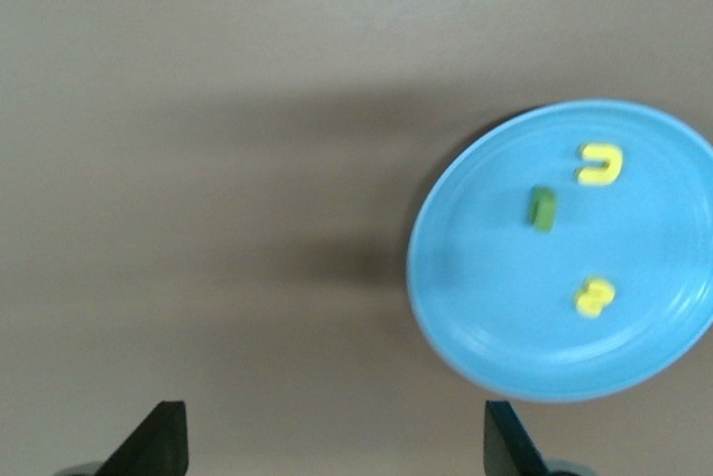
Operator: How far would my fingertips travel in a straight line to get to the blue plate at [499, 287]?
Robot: 19.3 centimeters
